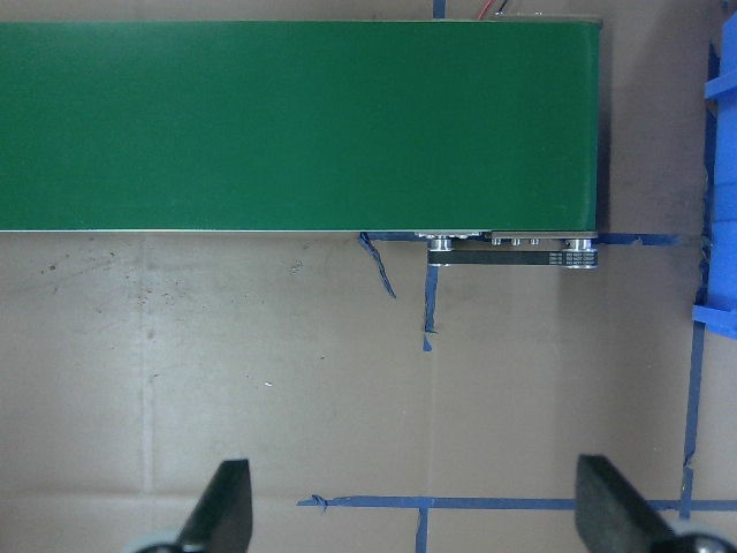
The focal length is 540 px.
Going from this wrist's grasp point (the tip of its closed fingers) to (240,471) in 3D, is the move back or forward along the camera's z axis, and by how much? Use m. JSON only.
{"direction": "back", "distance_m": 0.023}

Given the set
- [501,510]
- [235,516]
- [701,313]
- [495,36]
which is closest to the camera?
[235,516]

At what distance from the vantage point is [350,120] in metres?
0.390

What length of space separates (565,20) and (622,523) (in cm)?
36.9

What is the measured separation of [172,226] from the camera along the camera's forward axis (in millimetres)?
394

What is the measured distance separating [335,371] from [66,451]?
25.2 cm

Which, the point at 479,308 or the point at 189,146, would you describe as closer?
the point at 189,146

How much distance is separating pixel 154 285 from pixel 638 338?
0.428 m

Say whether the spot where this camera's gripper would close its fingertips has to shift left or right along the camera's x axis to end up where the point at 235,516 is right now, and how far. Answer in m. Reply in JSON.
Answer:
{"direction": "left", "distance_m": 0.045}

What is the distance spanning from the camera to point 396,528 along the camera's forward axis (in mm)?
485

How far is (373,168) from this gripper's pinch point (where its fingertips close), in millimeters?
269

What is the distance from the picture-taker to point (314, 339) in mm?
472

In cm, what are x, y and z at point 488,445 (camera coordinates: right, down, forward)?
(10.6, 15.1, 48.0)

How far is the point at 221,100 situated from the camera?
38.9 cm

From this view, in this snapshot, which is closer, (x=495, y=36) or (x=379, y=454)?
(x=495, y=36)

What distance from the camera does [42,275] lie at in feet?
1.529

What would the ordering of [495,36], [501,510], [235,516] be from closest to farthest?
[235,516]
[495,36]
[501,510]

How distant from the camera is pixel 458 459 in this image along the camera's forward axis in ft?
1.576

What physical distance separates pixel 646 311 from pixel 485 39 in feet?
0.891

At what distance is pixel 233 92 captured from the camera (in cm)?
38.9

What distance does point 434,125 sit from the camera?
0.390 m

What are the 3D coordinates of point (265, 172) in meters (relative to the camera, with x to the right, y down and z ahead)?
(-0.077, -0.076, 0.392)

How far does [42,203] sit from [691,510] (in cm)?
60.4

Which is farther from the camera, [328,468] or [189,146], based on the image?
[328,468]

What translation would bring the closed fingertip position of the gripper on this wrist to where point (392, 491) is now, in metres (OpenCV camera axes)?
(0.007, 0.136, 0.322)

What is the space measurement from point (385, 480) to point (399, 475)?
0.013m

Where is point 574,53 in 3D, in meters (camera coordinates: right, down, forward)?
(0.147, -0.161, 0.387)
